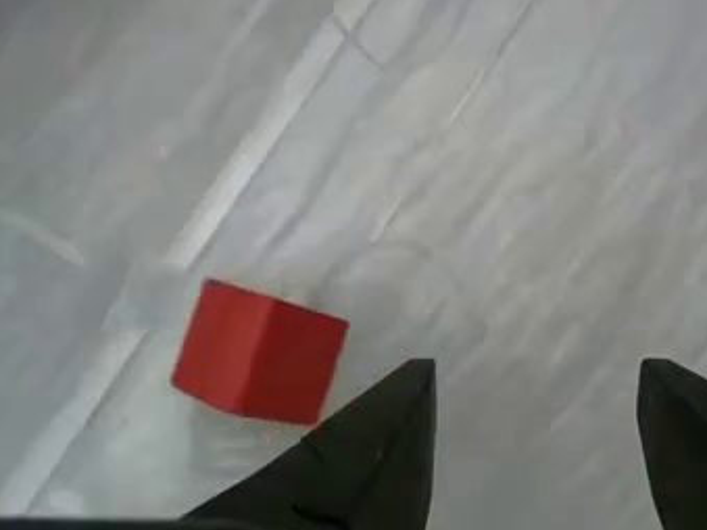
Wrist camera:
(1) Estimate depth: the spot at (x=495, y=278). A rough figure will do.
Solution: About 19 cm.
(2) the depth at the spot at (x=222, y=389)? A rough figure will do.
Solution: About 17 cm.
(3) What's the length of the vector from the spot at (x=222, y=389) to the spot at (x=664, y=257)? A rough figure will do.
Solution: About 13 cm.
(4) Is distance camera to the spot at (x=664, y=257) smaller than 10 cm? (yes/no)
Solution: No.
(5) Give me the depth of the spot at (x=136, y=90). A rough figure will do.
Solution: About 20 cm.
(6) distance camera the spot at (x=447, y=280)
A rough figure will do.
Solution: About 19 cm.
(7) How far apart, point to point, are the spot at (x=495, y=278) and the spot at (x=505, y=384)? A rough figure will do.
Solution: About 3 cm.
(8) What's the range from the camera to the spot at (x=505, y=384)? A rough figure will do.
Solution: About 19 cm.
